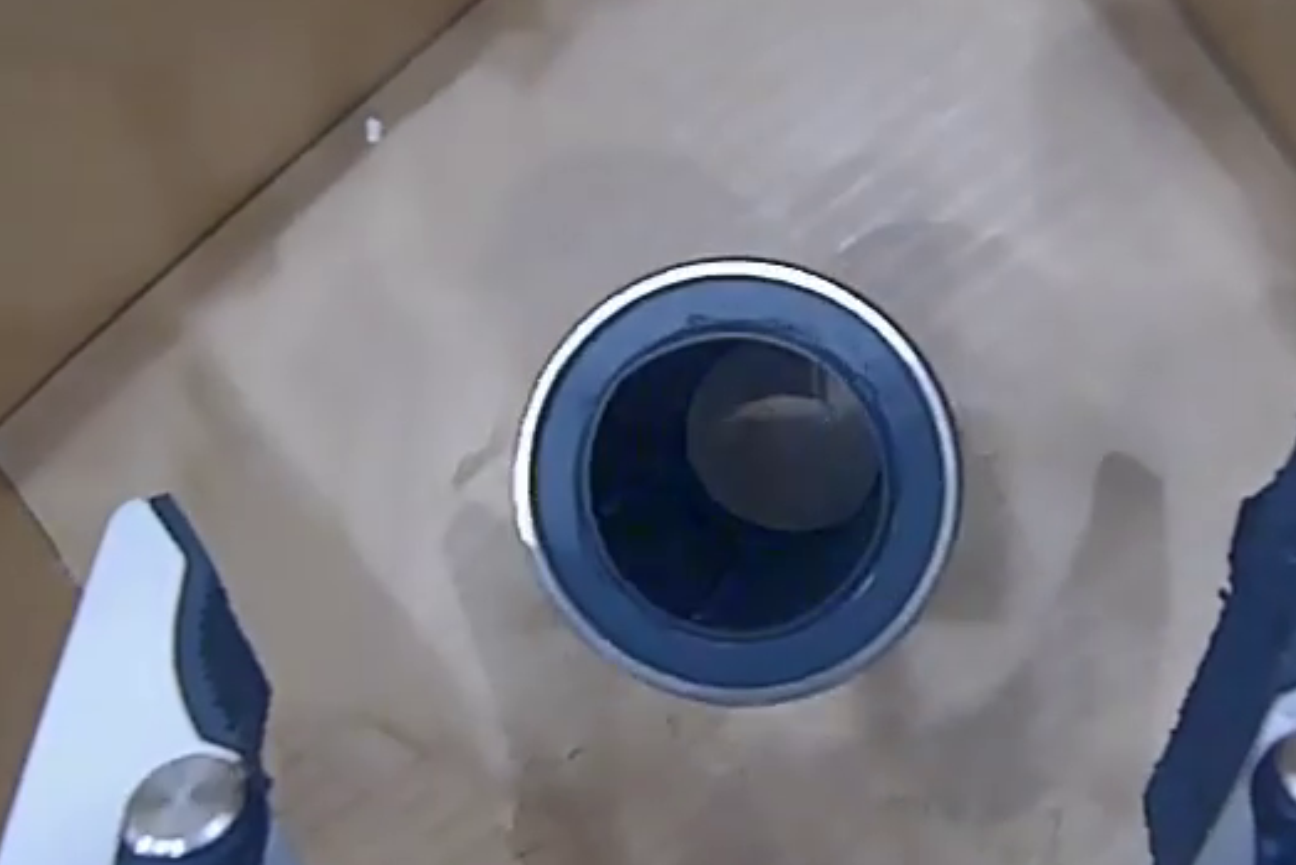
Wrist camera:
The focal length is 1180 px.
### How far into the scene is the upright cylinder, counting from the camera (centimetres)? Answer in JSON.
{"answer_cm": 13.6}

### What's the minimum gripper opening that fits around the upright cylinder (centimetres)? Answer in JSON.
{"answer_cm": 5.1}

